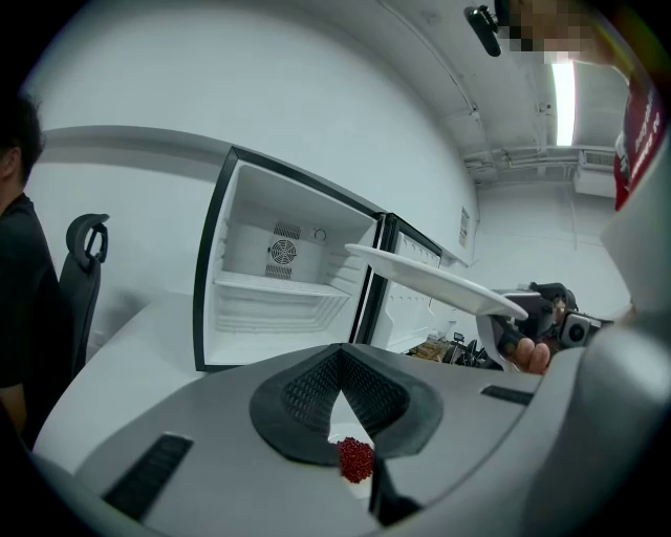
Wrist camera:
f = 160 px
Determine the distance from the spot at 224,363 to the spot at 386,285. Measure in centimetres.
Approximately 44.2 cm.
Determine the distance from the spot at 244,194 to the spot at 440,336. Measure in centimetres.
Approximately 257.7 cm.
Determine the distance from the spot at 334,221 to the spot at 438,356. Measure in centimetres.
Approximately 210.9 cm.
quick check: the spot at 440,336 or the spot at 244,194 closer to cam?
The spot at 244,194.
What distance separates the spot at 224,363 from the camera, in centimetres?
Approximately 26.9 cm.
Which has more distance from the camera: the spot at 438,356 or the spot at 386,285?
The spot at 438,356.
